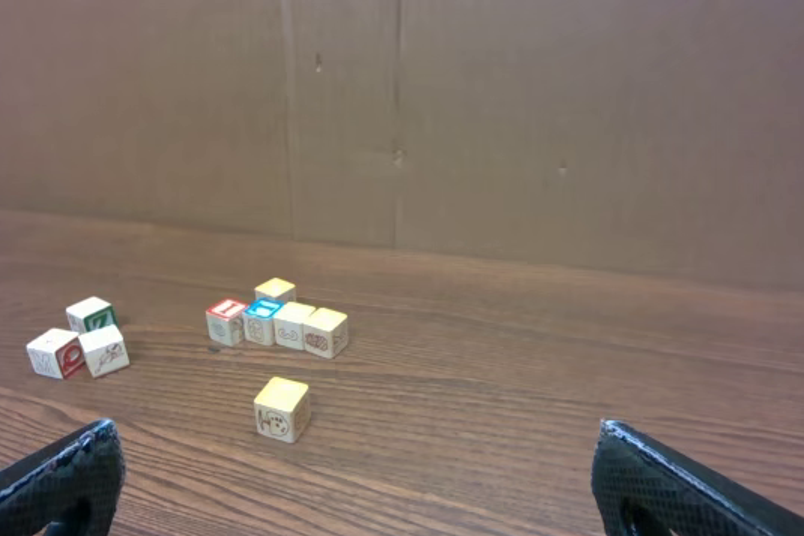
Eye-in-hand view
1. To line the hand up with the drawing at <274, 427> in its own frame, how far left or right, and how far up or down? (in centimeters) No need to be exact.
6 cm to the left; 17 cm down
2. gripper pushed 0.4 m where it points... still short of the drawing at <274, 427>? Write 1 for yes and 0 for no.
0
